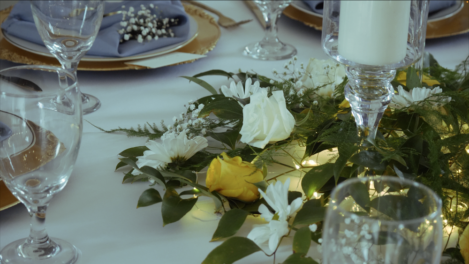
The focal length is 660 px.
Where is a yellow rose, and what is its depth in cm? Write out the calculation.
Pixel: (233, 177)
Endpoints: (208, 168), (257, 187)
Apparent size = √((257 − 208)² + (187 − 168)²) = 53 px
Actual size ≈ 4.2 cm
Distance = focal length × actual size / apparent size = 660 × 4.2 / 53 = 52.3 cm
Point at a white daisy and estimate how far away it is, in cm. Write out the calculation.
Pixel: (170, 150)
Endpoints: (136, 162), (206, 139)
Apparent size = √((206 − 136)² + (162 − 139)²) = 74 px
Actual size ≈ 6.3 cm
Distance = focal length × actual size / apparent size = 660 × 6.3 / 74 = 56.2 cm
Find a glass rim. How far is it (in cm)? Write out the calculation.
Pixel: (393, 180)
Endpoints: (330, 193), (441, 206)
Apparent size = √((441 − 330)² + (206 − 193)²) = 112 px
Actual size ≈ 6.8 cm
Distance = focal length × actual size / apparent size = 660 × 6.8 / 112 = 40.1 cm
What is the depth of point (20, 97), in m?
0.465
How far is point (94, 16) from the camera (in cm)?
70.4
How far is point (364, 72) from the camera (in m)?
0.504
